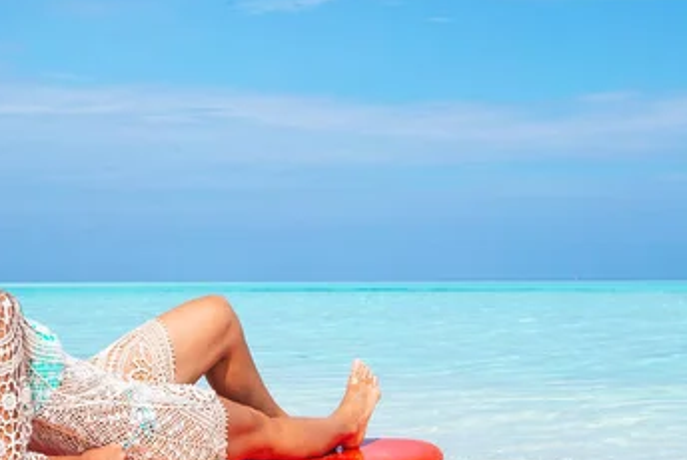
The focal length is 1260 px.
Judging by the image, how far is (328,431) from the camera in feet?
13.5

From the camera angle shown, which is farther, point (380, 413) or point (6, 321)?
point (380, 413)

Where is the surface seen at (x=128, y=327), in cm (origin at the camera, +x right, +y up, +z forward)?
(-255, -115, 1488)

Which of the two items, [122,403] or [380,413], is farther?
[380,413]

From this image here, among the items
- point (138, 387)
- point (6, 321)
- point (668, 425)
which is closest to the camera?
point (6, 321)

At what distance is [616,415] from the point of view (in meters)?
6.22

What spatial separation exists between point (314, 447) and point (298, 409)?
8.21ft

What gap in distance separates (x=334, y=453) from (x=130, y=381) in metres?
0.97

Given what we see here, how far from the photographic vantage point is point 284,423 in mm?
3928

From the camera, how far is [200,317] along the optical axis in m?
3.68

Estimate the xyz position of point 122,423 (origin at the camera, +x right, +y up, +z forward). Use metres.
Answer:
(-0.60, -0.52, 3.37)

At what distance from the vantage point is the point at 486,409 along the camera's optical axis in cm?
641

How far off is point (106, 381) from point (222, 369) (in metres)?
0.56

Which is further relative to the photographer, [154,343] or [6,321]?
[154,343]

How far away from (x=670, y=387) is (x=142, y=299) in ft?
85.3

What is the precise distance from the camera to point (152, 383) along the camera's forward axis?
3529 millimetres

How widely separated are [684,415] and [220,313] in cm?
331

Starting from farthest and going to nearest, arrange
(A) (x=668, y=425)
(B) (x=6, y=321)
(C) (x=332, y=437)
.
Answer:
(A) (x=668, y=425) > (C) (x=332, y=437) > (B) (x=6, y=321)

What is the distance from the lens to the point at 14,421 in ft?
9.70

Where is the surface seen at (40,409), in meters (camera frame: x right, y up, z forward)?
(-0.78, -0.46, 3.19)

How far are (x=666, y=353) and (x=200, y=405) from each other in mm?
7211

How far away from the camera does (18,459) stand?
3.01 metres

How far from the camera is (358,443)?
4277 millimetres
